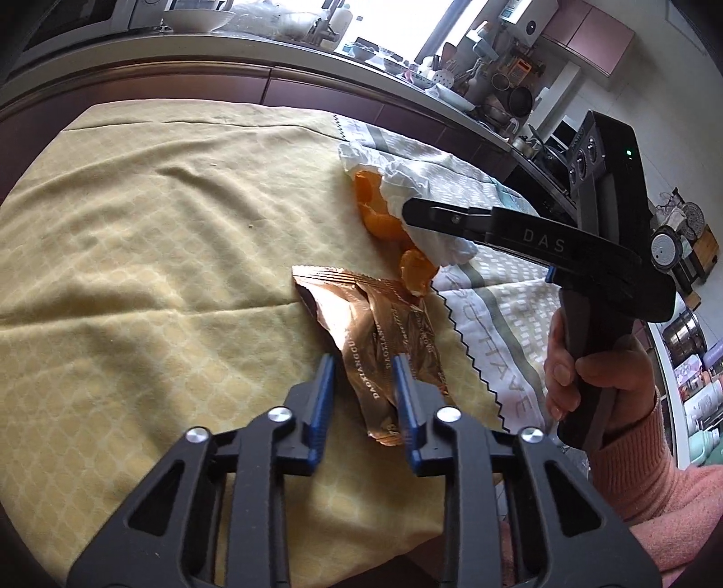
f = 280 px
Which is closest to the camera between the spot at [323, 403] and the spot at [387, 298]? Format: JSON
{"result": "spot at [323, 403]"}
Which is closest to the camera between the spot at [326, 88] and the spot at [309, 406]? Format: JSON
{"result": "spot at [309, 406]"}
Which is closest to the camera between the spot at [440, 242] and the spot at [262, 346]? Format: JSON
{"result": "spot at [262, 346]"}
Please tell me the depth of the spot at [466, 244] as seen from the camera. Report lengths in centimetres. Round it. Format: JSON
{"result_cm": 17}
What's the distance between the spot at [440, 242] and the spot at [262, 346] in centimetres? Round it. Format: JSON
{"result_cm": 12}
